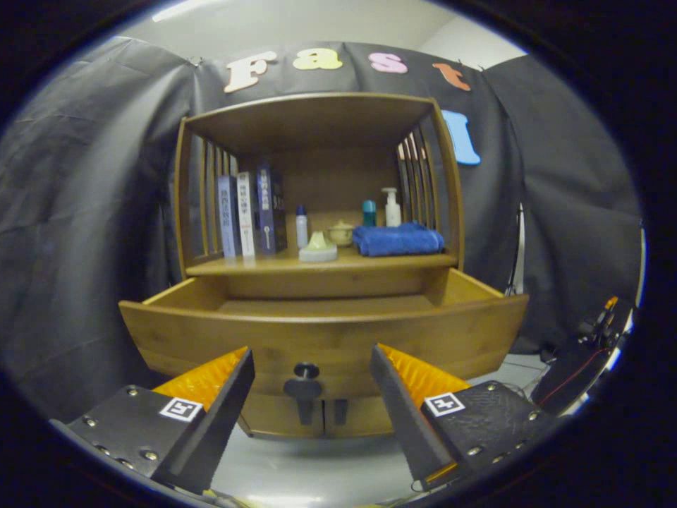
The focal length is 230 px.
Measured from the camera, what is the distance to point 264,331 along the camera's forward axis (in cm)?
18.4

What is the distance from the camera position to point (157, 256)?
64.5 cm

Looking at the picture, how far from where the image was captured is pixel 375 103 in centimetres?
38.5

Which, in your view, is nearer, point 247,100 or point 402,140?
point 402,140

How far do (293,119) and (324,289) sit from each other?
465 mm

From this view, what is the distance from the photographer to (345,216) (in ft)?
2.39

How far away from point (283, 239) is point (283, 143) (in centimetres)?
34.0

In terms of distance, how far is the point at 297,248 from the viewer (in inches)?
25.92

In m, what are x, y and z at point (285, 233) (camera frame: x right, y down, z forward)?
(-0.163, -0.072, 0.698)

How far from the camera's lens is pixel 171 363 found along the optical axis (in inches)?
7.82

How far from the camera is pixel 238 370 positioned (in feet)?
0.33

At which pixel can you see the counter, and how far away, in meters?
(279, 265), 0.402 meters

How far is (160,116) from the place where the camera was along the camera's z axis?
549mm

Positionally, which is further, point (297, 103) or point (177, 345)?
point (297, 103)

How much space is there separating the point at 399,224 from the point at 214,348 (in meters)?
0.58

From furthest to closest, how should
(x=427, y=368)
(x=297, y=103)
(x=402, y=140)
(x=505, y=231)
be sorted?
(x=505, y=231), (x=402, y=140), (x=297, y=103), (x=427, y=368)

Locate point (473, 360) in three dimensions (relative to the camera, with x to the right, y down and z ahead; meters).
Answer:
(0.147, 0.125, 0.187)

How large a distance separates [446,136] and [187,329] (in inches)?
21.09

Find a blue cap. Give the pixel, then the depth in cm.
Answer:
(301, 211), 63.5 cm
